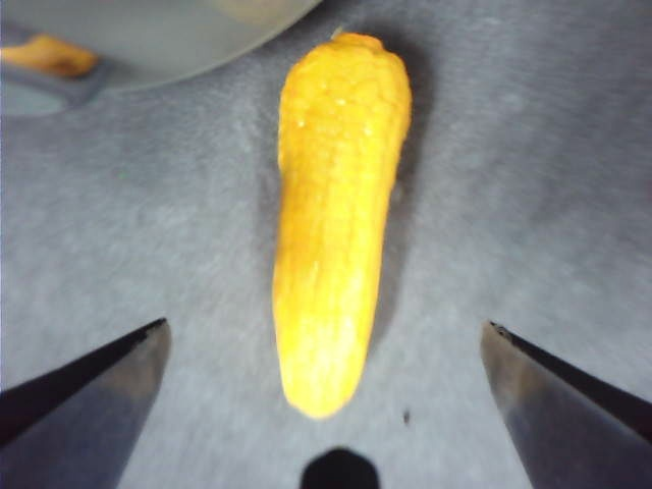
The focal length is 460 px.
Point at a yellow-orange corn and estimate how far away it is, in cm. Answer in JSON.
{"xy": [335, 219], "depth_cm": 14.6}
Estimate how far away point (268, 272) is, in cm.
19.1
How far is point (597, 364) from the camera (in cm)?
18.6
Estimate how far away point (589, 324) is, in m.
0.18
